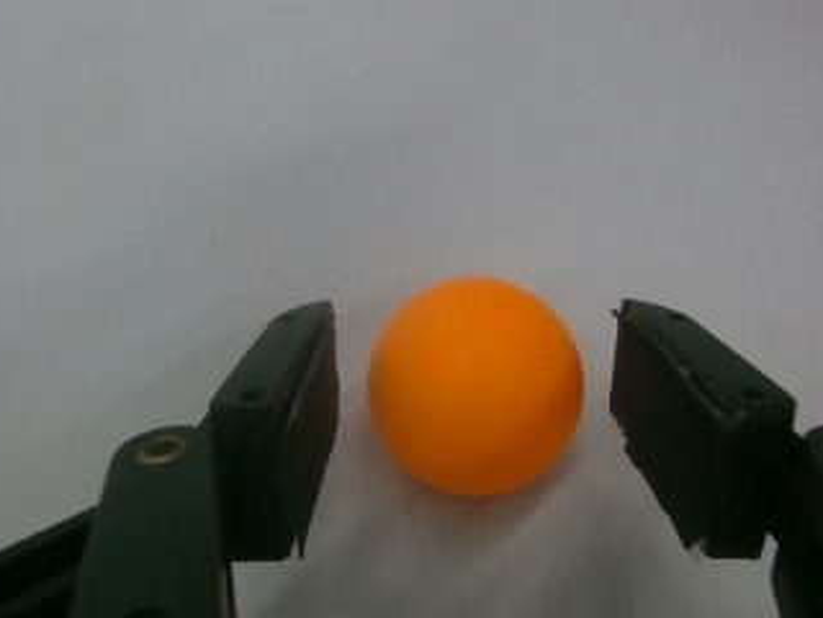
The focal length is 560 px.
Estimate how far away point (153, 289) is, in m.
0.133
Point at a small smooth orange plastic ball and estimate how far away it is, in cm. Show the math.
Pixel: (477, 379)
Endpoints: (475, 279), (475, 495)
Size in the image = 495 - 279 = 216 px
Real size ≈ 3.8 cm
Depth = focal length × real size / size in the image = 560 × 3.8 / 216 = 9.9 cm
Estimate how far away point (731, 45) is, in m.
0.194
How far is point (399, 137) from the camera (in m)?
0.162
